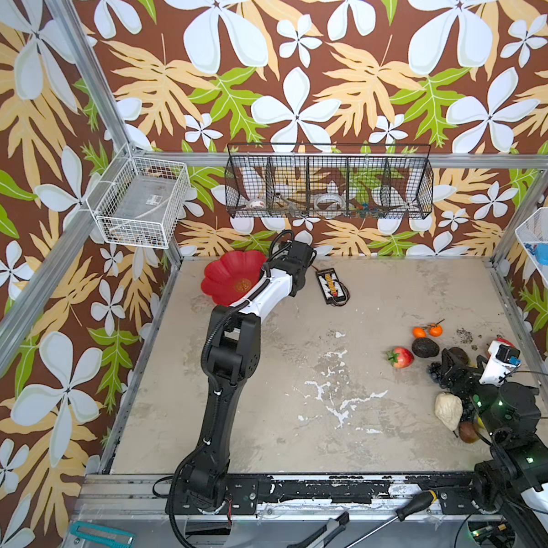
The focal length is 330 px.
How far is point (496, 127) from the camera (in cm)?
89.2
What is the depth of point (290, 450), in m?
0.828
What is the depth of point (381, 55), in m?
0.761
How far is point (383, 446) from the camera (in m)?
0.833
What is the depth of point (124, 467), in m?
0.797
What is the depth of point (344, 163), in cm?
93.4
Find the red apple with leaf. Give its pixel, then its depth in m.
(399, 357), 0.930 m
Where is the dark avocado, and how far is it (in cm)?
(424, 347), 94.3 cm
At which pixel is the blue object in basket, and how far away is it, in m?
(547, 254), 0.872 m
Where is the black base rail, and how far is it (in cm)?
(387, 495), 76.4 cm
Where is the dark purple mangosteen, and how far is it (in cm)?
(459, 354), 93.4 cm
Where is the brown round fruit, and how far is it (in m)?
(468, 434), 0.804 m
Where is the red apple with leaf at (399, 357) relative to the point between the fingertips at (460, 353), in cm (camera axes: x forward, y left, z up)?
14.8, 10.7, -4.0
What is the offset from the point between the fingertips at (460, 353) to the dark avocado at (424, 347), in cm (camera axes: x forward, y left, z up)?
16.1, 3.4, -1.4
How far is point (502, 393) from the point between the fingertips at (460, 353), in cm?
20.4
